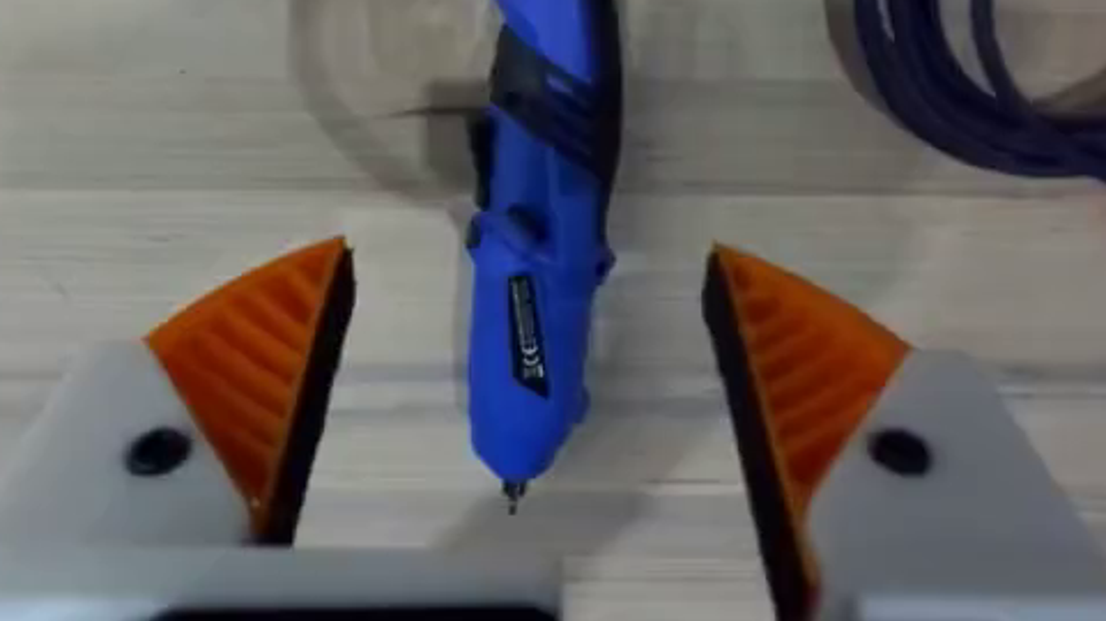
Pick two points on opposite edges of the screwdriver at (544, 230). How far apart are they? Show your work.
Actual size ≈ 5.1 cm
Edge pixels: (468, 225), (605, 235)
Size in the image = √((605 − 468)² + (235 − 225)²) = 137 px
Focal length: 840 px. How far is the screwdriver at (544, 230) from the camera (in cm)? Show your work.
Distance from the camera = focal length × actual size / size in the image = 840 × 5.1 / 137 = 31.3 cm
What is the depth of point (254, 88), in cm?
32.6
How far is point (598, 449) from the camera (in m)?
0.382
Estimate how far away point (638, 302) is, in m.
0.356
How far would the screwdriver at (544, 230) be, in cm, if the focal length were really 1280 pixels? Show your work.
Distance from the camera = focal length × actual size / size in the image = 1280 × 5.1 / 137 = 47.6 cm
